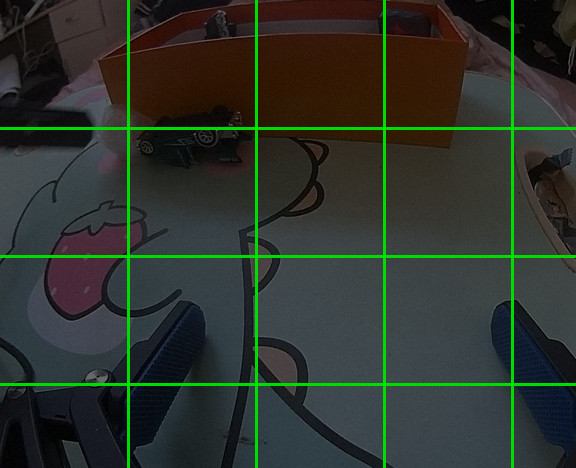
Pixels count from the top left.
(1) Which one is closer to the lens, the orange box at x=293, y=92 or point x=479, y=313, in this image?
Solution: Point x=479, y=313 is nearer.
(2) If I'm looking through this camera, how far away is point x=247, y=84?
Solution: About 19.6 centimetres from the camera.
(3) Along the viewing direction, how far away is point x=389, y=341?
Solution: 12.1 centimetres or so.
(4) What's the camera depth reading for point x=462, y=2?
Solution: It's 85.5 centimetres away.
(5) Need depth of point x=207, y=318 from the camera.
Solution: Somewhere near 13.6 centimetres.
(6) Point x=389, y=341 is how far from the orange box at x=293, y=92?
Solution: 15.1 centimetres or so.
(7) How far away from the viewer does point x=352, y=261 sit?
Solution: It's about 14.9 centimetres away.
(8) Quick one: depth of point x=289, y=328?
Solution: 13.0 centimetres from the camera.
